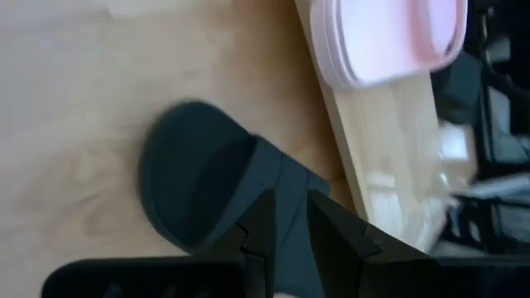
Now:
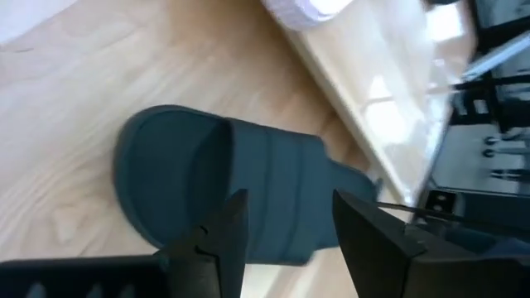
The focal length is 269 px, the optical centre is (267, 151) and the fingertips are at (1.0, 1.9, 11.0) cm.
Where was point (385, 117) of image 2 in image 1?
[386, 204]
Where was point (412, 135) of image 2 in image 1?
[406, 226]
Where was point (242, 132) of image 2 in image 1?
[262, 149]
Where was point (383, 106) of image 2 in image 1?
[386, 194]
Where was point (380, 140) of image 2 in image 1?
[378, 221]
